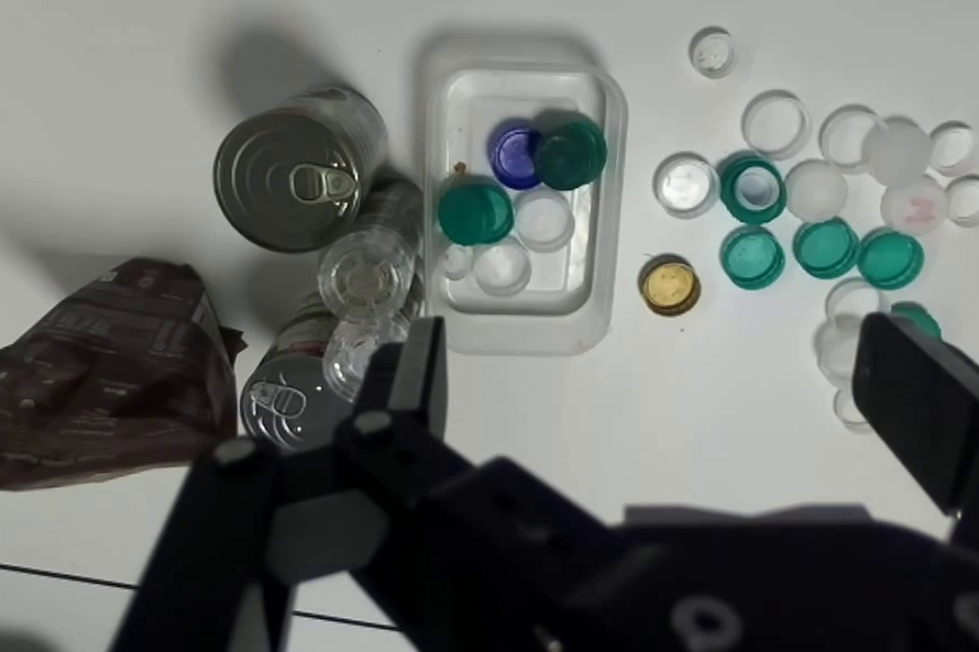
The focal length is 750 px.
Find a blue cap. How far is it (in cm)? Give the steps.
Pixel: (514, 139)
Opposite edges: (513, 188), (514, 119)
Size in pixels = sqrt((514 - 513)^2 + (188 - 119)^2) = 69 px
Real size: about 4.3 cm
Depth = focal length * real size / size in pixels = 750 * 4.3 / 69 = 46.7 cm
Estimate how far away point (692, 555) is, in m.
0.08
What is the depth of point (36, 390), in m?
0.40
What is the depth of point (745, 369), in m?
0.54
